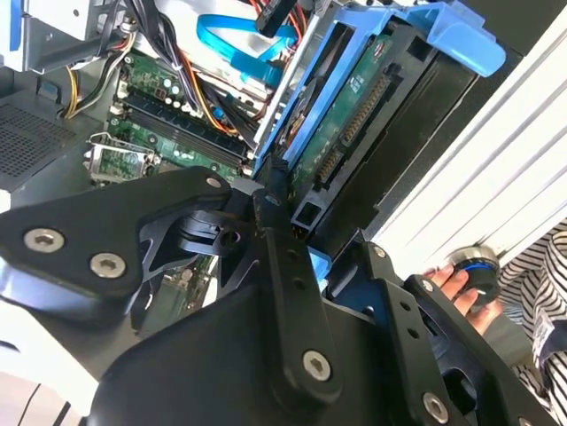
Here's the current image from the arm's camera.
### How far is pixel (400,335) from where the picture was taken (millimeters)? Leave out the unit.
83

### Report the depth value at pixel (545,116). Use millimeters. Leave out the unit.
367

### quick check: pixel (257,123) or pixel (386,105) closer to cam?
pixel (386,105)

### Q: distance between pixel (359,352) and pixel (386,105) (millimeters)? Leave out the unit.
75

